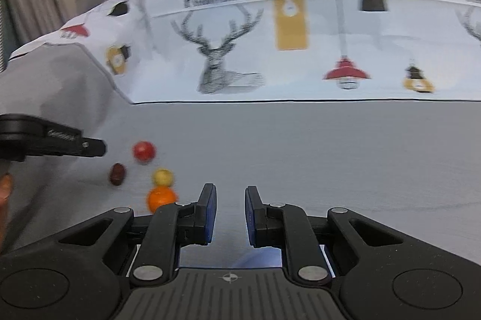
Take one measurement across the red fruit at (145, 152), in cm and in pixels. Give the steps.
True span ≈ 3.3 cm
Edge pixels: (132, 152), (155, 152)
Span in the image = 155 − 132 = 23 px
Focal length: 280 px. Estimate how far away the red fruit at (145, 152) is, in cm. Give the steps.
Distance from the camera = focal length × true span ÷ span in the image = 280 × 3.3 ÷ 23 = 40.2 cm
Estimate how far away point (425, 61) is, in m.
0.431
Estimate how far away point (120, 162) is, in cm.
40.6
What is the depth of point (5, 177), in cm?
17.4
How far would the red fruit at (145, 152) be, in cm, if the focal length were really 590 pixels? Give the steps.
Distance from the camera = focal length × true span ÷ span in the image = 590 × 3.3 ÷ 23 = 84.7 cm
